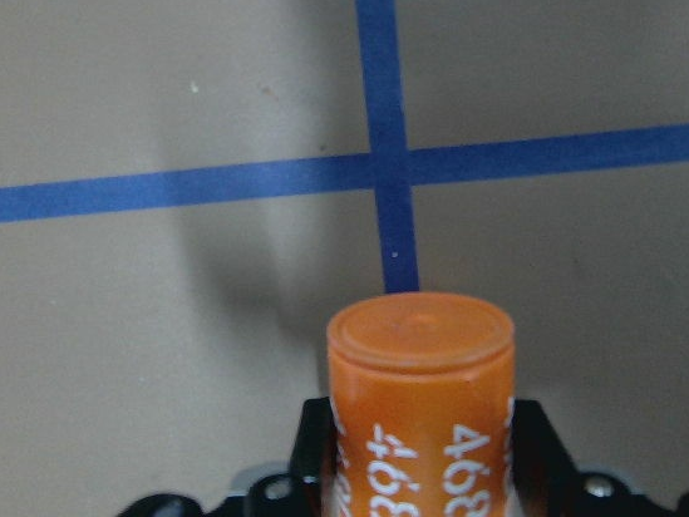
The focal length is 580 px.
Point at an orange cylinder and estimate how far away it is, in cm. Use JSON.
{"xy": [422, 375], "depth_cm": 12.7}
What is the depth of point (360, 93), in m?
0.155
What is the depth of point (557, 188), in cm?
15.7
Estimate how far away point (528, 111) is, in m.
0.153
